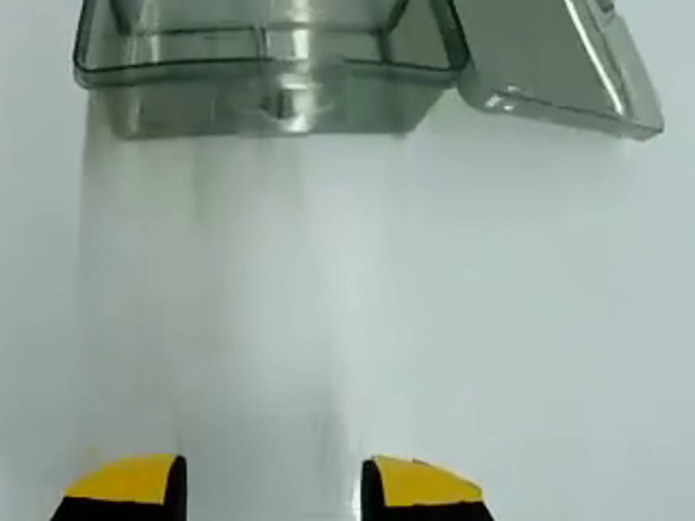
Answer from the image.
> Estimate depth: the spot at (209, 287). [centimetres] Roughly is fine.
14 cm
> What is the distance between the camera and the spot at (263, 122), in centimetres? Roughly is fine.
15 cm
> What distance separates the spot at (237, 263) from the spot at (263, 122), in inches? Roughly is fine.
2 in
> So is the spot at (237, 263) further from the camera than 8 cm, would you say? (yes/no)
yes
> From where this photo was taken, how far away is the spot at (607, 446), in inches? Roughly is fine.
7 in
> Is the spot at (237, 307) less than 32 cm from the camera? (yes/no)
yes
